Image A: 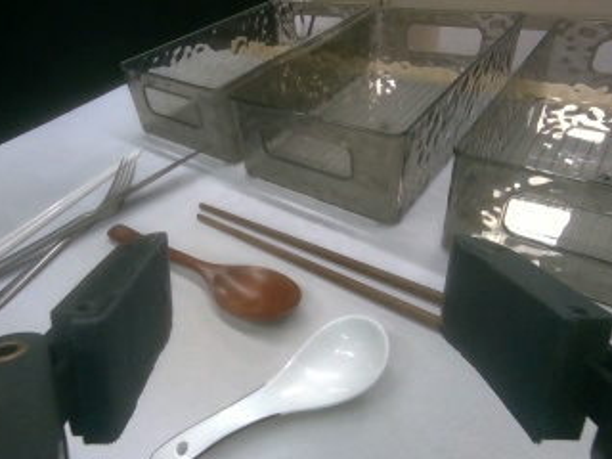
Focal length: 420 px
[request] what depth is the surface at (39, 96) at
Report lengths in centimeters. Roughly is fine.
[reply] About 75 centimeters.
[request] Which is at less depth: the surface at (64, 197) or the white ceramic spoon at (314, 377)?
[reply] The white ceramic spoon at (314, 377).
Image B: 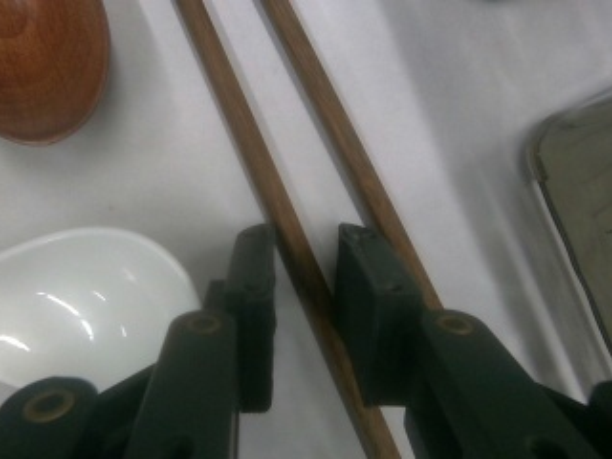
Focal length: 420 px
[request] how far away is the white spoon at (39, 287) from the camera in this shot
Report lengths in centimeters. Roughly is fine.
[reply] About 9 centimeters.
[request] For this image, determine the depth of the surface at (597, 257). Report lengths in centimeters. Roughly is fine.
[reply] About 11 centimeters.
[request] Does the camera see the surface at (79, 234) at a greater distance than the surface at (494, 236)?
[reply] No.
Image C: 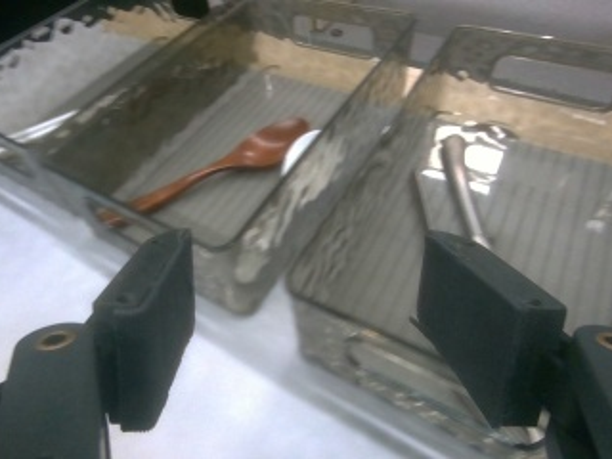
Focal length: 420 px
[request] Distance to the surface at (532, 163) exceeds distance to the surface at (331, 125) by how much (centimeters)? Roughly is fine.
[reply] About 7 centimeters.
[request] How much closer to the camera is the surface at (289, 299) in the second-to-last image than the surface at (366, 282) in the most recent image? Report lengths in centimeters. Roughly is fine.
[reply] 17 centimeters.
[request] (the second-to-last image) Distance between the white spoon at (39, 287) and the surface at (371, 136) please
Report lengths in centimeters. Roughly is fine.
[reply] About 9 centimeters.
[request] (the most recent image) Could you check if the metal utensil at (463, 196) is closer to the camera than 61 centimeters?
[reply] Yes.
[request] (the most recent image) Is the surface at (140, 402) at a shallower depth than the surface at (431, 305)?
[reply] Yes.
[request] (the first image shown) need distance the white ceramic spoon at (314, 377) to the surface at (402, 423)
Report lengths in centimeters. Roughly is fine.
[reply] About 5 centimeters.
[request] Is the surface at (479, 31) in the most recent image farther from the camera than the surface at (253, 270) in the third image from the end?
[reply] Yes.
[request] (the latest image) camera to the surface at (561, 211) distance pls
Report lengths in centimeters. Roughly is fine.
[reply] About 30 centimeters.
